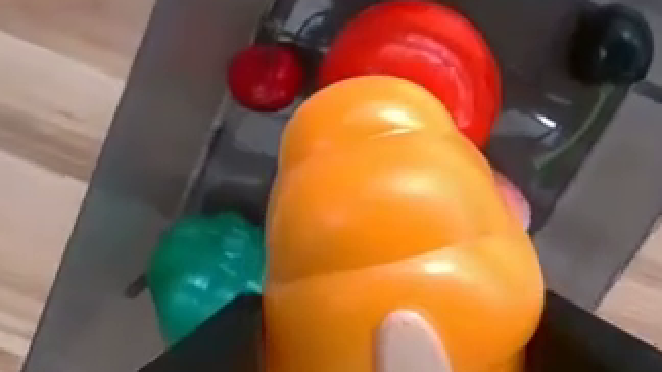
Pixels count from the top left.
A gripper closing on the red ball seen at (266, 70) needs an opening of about 0.024 m.
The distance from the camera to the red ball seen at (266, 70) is 0.211 m.
